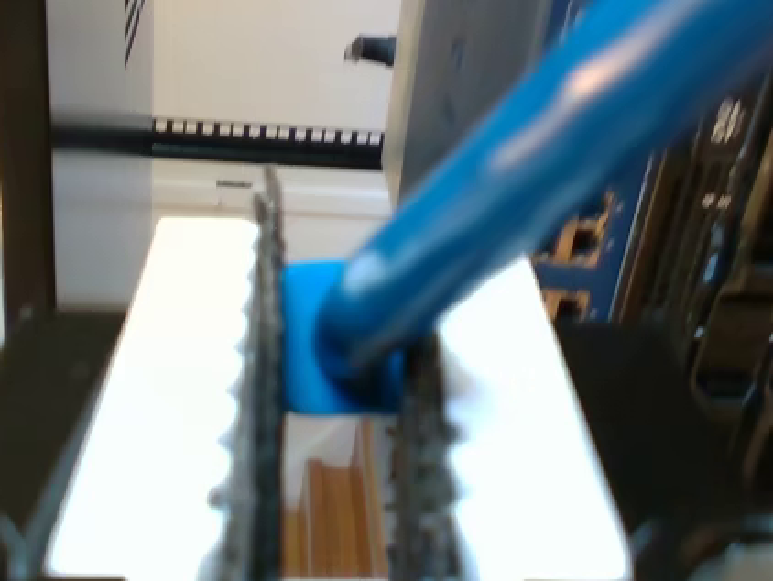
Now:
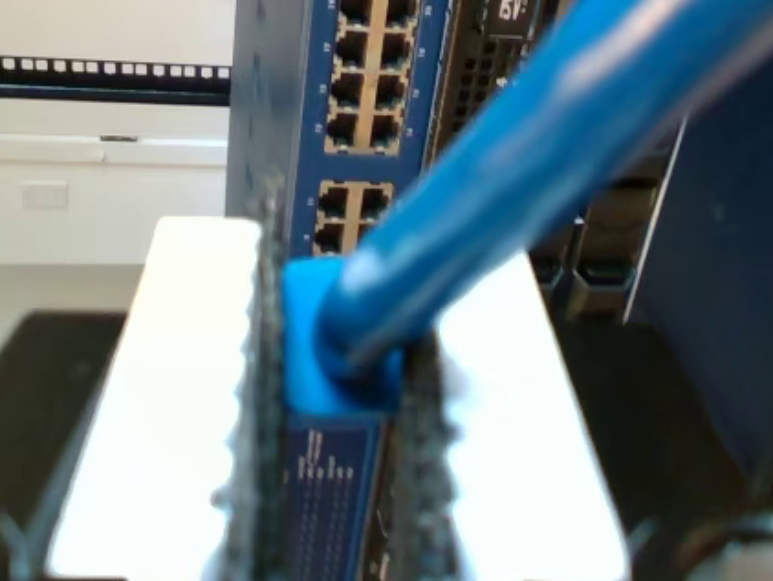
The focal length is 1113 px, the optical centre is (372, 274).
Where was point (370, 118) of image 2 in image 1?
[572, 233]
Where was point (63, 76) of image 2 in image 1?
[210, 137]
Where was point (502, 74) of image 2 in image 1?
[712, 193]
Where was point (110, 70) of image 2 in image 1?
[255, 134]
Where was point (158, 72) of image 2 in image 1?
[299, 136]
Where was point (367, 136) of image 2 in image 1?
[567, 249]
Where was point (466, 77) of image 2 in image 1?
[674, 196]
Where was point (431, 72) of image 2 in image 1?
[635, 189]
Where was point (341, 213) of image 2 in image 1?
hidden
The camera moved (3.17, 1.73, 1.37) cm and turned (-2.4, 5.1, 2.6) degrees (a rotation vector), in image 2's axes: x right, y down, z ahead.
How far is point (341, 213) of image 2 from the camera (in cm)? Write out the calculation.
Same point in image 1: hidden, so can't triangulate
Depth: about 37.9 cm
